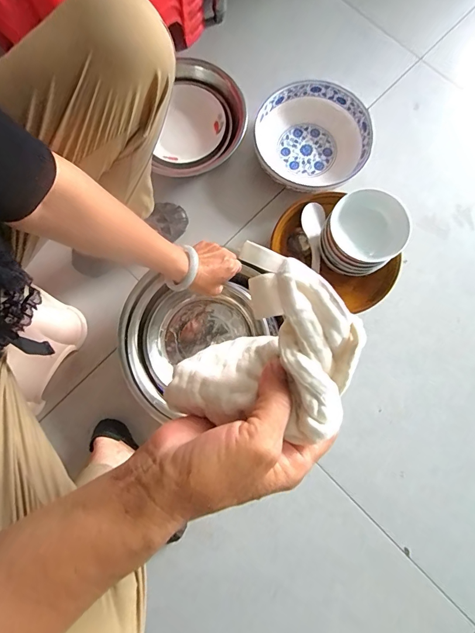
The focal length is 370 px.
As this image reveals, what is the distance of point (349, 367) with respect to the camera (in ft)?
0.723

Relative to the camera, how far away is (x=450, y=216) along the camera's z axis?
0.832 m

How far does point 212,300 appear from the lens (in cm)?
67.2

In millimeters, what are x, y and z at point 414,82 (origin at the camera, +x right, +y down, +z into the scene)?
(389, -526, 867)

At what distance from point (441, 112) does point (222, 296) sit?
66.9cm

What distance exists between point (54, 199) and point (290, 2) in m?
0.918

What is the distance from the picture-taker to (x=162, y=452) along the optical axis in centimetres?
21.9

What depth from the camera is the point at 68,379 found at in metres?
0.711

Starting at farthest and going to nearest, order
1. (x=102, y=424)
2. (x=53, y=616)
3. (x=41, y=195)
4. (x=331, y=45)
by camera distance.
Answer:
(x=331, y=45) > (x=102, y=424) > (x=41, y=195) > (x=53, y=616)

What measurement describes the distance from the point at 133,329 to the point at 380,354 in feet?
1.607

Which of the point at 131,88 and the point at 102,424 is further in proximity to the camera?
the point at 102,424

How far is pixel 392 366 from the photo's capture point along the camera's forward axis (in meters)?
0.769

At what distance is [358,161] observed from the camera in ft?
2.596

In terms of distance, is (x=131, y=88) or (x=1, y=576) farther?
(x=131, y=88)

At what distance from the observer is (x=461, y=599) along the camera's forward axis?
691 millimetres

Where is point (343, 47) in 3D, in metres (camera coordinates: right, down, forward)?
(0.248, -0.651, 0.917)

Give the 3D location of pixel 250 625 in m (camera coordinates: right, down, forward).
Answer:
(0.018, 0.550, 0.668)

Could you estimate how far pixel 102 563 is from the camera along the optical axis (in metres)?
0.199

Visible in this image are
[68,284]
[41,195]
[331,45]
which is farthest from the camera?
[331,45]

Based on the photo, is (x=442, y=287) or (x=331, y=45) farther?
(x=331, y=45)

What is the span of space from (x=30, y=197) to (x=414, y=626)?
88.5 cm

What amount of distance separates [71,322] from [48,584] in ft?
1.885

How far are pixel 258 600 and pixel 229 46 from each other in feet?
4.005
